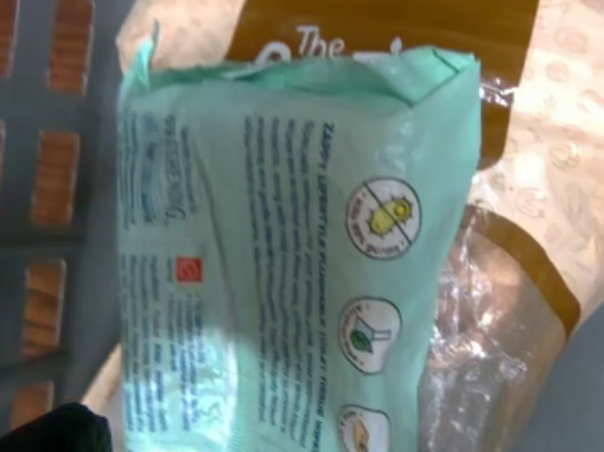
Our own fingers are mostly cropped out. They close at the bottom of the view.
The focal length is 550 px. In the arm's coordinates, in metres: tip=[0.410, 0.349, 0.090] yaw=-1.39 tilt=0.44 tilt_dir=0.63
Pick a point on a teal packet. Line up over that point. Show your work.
Teal packet: pixel (297, 164)
Going straight down, the gripper lands at: (359, 436)
Offset right in the image ≈ -0.010 m
Offset up in the image ≈ 0.047 m
Image right, in the arm's axes = (cos(yaw), sin(yaw)) = (cos(-1.39), sin(-1.39)) = (0.180, -0.984)
Image up, in the arm's axes = (-sin(yaw), cos(yaw)) = (0.984, 0.180)
Move = offset right × image right + offset up × image up = -0.010 × (0.180, -0.984) + 0.047 × (0.984, 0.180) = (0.044, 0.018) m
Goal = tip + move = (0.410, 0.349) + (0.044, 0.018) = (0.454, 0.367) m
Distance to move = √(0.044² + 0.018²) = 0.048 m
Lined up before the move (within 0.02 m)? 0.048 ≥ 0.02, so no
